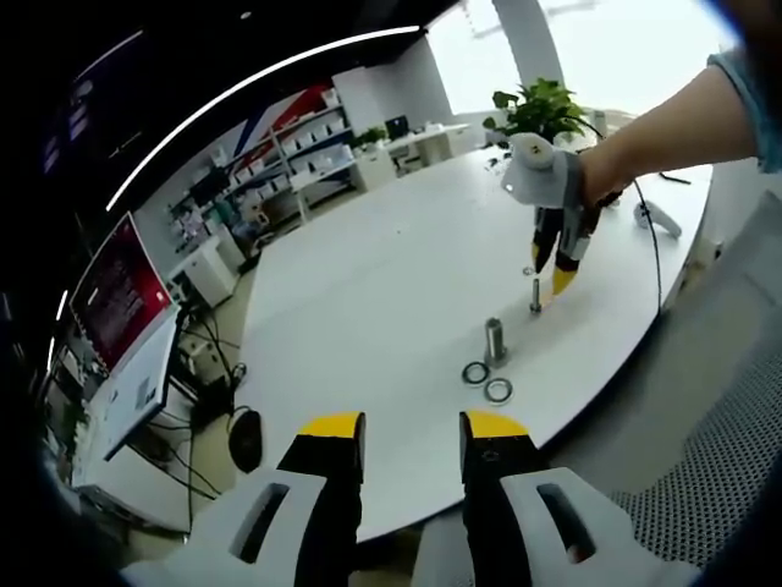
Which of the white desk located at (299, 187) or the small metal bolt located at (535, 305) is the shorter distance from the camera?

The small metal bolt.

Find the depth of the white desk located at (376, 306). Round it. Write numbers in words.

Forty-eight centimetres.

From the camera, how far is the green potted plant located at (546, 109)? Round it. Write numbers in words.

Sixty-four centimetres.

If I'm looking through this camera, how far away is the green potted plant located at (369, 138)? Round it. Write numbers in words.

Two hundred eighty-five centimetres.

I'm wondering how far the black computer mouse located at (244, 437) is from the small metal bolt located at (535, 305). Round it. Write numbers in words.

Forty-eight centimetres.

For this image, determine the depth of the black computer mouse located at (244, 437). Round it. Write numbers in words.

Thirty centimetres.

